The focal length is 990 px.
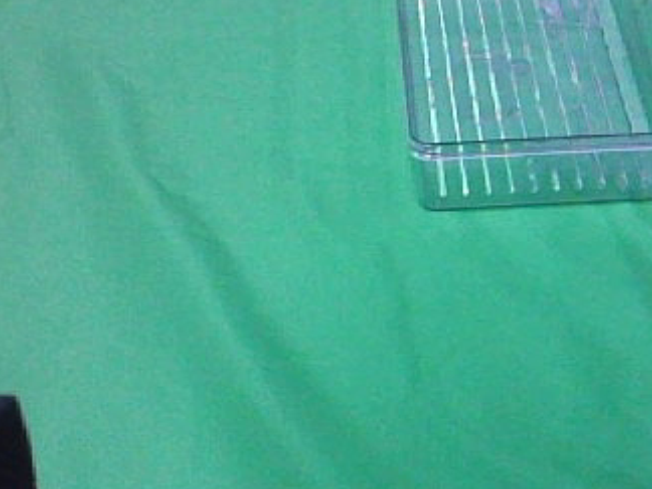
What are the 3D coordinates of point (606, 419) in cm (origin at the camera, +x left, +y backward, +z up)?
(-11.2, -39.1, -7.0)

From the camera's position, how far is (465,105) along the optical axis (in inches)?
19.72

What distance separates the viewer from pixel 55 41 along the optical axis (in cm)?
54.4

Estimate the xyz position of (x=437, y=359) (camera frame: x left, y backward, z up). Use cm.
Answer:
(-4.6, -41.3, -4.8)

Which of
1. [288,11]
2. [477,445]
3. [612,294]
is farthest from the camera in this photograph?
[288,11]

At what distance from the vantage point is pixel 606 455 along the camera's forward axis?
1.255 ft

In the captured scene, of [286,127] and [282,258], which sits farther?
[286,127]

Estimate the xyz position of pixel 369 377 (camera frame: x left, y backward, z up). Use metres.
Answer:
(-0.018, -0.410, -0.054)

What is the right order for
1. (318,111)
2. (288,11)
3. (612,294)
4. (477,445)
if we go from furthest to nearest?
(288,11) > (318,111) > (612,294) > (477,445)

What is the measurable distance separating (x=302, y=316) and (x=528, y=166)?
120mm

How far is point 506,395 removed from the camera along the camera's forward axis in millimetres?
401

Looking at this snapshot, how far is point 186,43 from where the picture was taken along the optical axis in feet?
1.77

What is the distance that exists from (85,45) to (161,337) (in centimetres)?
19.4

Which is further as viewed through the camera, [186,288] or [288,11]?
[288,11]

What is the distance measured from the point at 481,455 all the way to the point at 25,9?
1.164 ft

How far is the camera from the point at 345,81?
0.52 m

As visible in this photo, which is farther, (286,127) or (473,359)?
(286,127)

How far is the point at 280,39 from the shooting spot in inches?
21.21

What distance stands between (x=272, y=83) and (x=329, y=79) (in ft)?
0.10

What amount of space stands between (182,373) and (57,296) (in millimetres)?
69

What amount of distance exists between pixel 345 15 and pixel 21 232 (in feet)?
0.68

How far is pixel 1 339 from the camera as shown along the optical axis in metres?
0.43

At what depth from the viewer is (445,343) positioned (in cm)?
41.7
